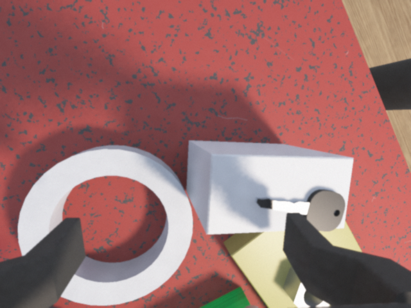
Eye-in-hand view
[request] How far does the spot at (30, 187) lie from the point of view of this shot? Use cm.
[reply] ~17.2 centimeters
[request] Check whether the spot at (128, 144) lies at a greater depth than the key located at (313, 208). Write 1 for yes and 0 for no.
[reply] 1
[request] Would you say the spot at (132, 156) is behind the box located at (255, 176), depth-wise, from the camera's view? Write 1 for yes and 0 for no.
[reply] 1
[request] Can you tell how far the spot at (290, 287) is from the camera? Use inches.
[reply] ~7.6 inches
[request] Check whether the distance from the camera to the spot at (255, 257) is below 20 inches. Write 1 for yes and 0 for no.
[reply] 1
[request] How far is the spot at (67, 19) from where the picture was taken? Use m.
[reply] ~0.162 meters
